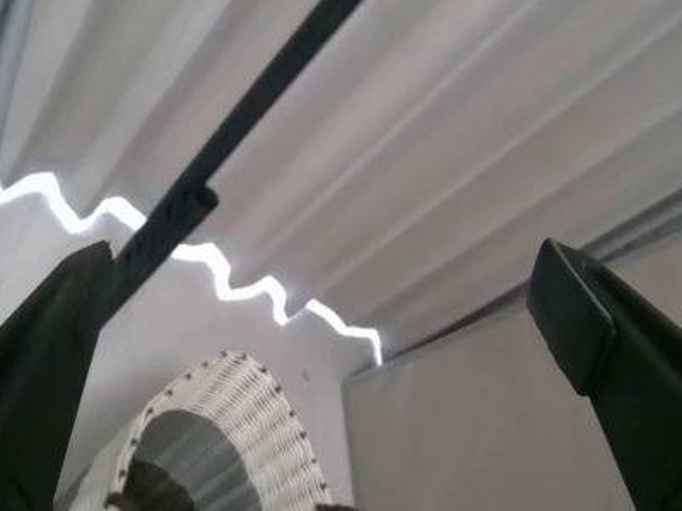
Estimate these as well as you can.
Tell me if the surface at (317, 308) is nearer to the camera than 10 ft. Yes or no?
yes

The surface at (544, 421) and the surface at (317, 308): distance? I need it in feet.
Just about 2.2 ft.

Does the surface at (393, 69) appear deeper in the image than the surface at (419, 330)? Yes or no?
no

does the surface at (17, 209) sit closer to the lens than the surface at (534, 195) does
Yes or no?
yes

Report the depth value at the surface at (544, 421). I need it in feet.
Roughly 3.8 ft.

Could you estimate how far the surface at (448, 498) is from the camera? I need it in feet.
It's 4.0 ft away.

